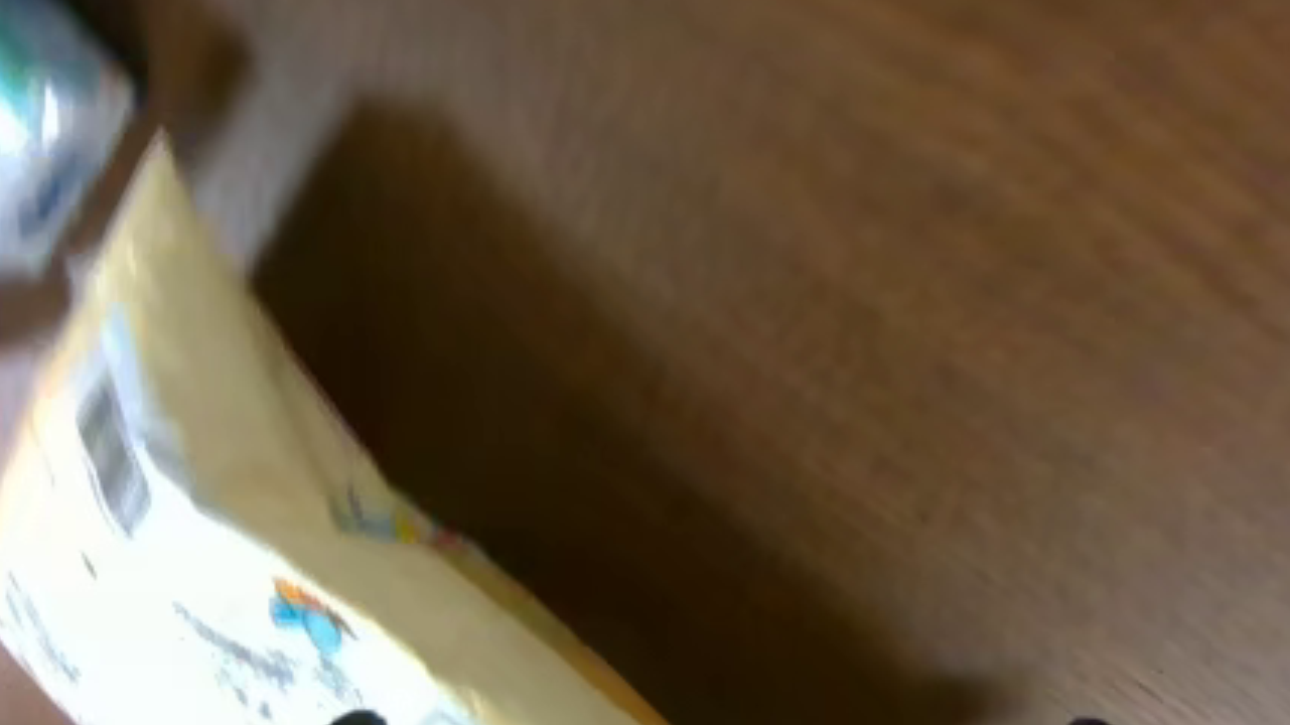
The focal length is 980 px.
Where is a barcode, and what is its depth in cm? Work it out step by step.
Position in the image: (101, 421)
Opposite edges: (89, 391), (134, 523)
Apparent size = √((134 - 89)² + (523 - 391)²) = 139 px
True size ≈ 2.3 cm
Distance = focal length · true size / apparent size = 980 · 2.3 / 139 = 16.2 cm
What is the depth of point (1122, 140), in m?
0.150
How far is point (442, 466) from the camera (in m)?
0.204
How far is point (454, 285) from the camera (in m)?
0.192
